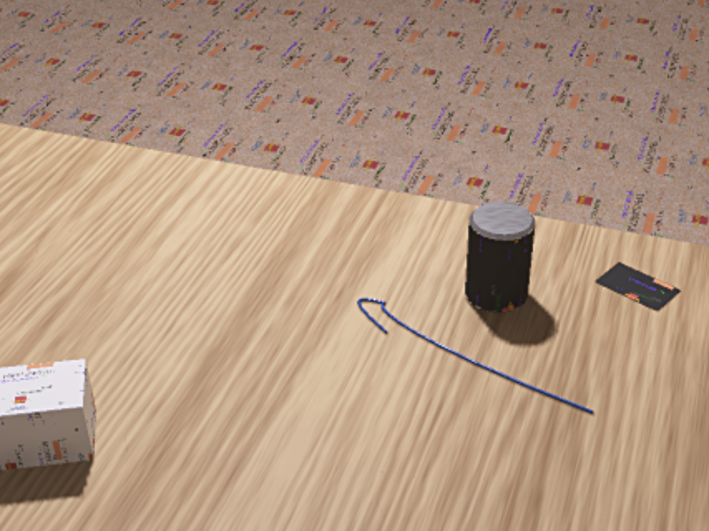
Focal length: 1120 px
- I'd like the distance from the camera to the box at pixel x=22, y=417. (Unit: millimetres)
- 1062 mm
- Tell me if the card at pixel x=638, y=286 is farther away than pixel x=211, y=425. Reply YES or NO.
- YES
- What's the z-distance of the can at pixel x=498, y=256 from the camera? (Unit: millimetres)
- 1237 mm
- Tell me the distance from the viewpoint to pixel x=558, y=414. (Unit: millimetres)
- 1153 mm
